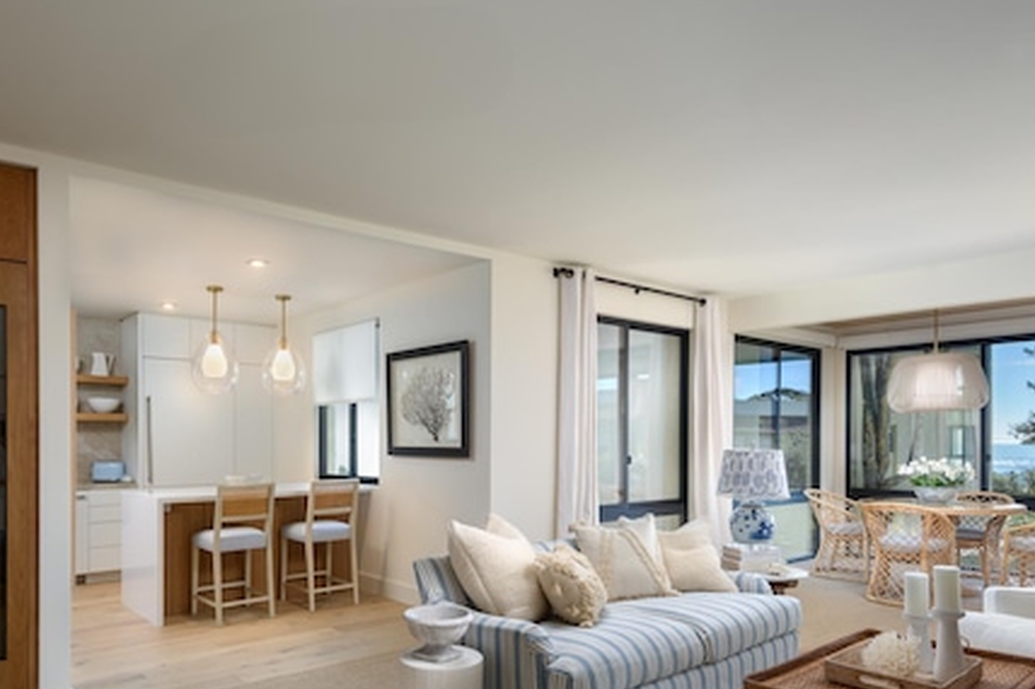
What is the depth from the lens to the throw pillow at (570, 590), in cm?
308.3
